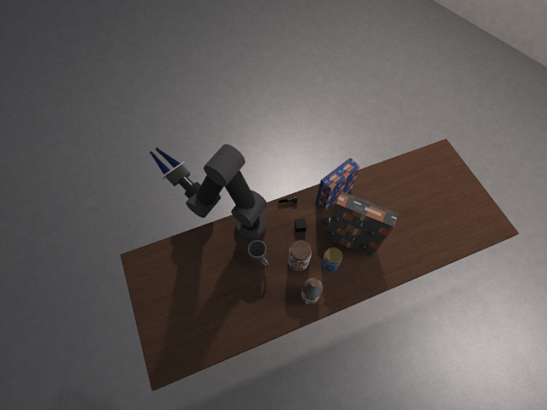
Compute the depth of the jar near (299, 255) in camera coordinates. (Unit: centimetres) Tell me briefly. Roughly 136 centimetres from the viewpoint.
How far from the camera would you say the box near (337, 184) is? (Unit: centimetres) Tell me briefly. Roughly 143 centimetres from the viewpoint.
Straight-line distance, the jar near (299, 255) to the box near (337, 184)? (Unit: centimetres) Tell me briefly. Best guess: 31 centimetres.
What distance is the mug near (257, 251) from the camera at? (Unit: centimetres) Answer in a sentence. That's 150 centimetres.
